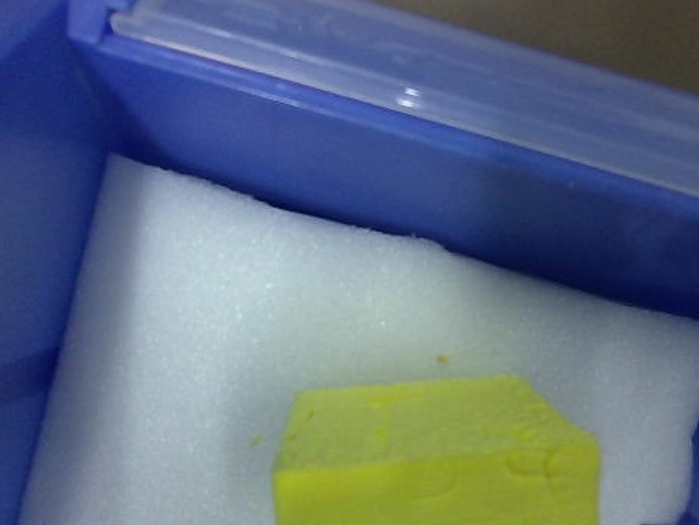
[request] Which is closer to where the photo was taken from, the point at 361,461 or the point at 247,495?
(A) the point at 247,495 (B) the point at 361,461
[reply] (B) the point at 361,461
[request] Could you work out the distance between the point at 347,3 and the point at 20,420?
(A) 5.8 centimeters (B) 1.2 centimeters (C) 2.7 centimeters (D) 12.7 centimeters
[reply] (D) 12.7 centimeters
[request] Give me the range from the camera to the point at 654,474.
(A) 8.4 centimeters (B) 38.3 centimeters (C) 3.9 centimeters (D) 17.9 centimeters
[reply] (D) 17.9 centimeters
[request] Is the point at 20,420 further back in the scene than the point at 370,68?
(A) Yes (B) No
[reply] (A) Yes
